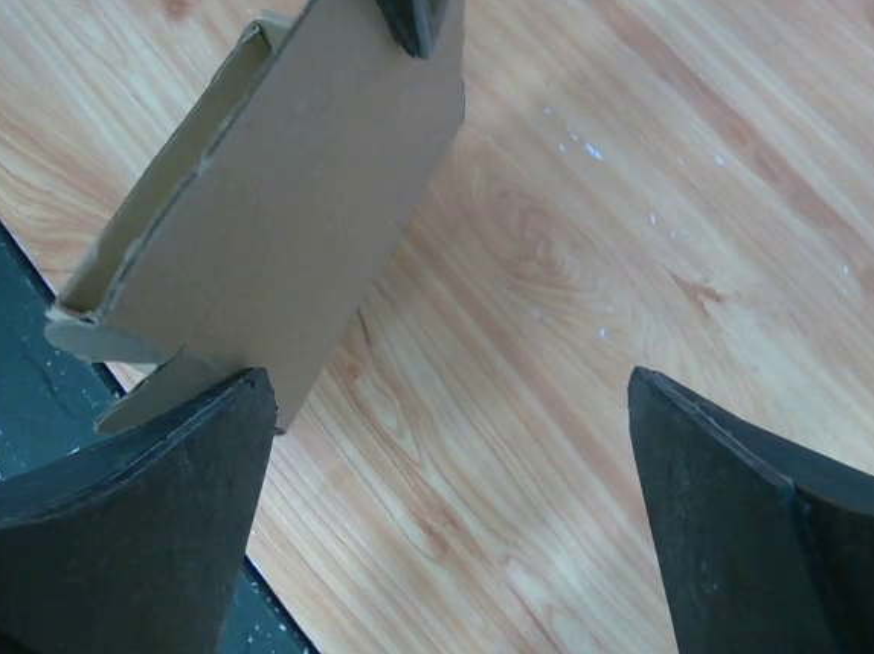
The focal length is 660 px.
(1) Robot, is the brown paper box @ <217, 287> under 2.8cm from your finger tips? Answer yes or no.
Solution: No.
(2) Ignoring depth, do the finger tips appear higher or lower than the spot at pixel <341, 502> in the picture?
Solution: Higher.
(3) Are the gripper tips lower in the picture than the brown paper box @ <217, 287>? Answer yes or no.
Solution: Yes.
